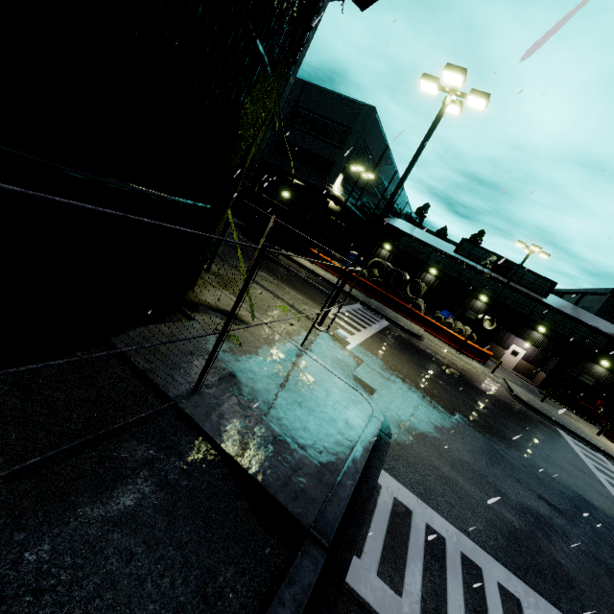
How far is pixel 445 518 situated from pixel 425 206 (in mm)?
62788

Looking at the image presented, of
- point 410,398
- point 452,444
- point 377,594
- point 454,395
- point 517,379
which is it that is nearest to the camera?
point 377,594

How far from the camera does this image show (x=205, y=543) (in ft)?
12.6

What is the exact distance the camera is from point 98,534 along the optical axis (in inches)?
126

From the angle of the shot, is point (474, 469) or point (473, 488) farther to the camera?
point (474, 469)

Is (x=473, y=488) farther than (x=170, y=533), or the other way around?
(x=473, y=488)

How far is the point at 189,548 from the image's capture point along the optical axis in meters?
3.67

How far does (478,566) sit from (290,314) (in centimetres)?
945

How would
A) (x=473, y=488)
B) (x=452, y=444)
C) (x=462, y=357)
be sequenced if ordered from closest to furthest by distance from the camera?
(x=473, y=488)
(x=452, y=444)
(x=462, y=357)

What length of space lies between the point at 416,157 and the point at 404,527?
36.9ft

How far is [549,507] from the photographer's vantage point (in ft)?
30.0

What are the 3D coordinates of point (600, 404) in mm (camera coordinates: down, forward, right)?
(9248, 29156, 27835)

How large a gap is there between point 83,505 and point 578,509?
13860mm

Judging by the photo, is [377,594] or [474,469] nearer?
[377,594]

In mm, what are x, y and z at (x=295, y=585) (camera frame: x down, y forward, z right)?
(3204, 3529, -138)

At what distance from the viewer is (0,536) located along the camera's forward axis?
284cm

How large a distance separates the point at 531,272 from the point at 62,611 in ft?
138

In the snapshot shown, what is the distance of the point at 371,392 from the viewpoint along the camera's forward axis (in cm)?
1013

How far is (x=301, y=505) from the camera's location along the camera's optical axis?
4582 millimetres

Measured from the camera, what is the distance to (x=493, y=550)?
6215mm

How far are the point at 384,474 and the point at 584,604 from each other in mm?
4504

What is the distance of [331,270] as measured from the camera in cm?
3089

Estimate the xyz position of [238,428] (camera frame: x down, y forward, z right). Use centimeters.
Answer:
(212, 535, -120)
